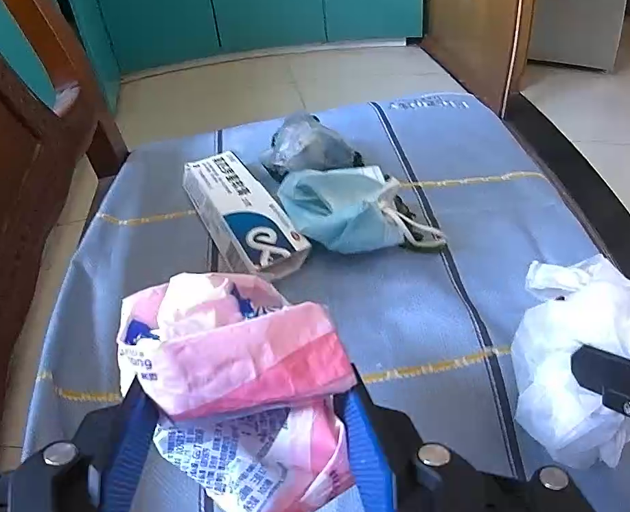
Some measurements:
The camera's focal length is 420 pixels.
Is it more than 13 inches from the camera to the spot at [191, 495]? no
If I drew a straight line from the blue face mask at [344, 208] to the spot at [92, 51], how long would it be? Somewhere around 51.1 inches.
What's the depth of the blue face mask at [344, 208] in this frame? It's 10.0 inches away.
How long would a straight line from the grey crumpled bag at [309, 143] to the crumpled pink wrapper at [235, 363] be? Looks like 9.3 inches.
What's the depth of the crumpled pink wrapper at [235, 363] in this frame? 3.7 inches or so.
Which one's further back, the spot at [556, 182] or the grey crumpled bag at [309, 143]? The spot at [556, 182], I'd say.
